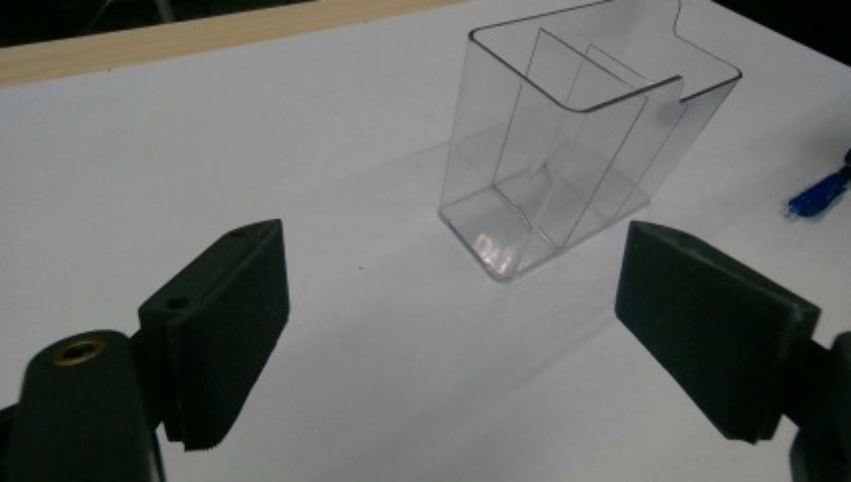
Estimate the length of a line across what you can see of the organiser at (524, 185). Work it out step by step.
Physical span ≈ 14.5 cm
Edge pixels: (443, 185), (690, 42)
Span in the image = √((690 - 443)² + (185 - 42)²) = 285 px
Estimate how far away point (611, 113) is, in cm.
15.2
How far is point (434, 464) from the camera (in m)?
0.166
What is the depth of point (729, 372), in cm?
7.8
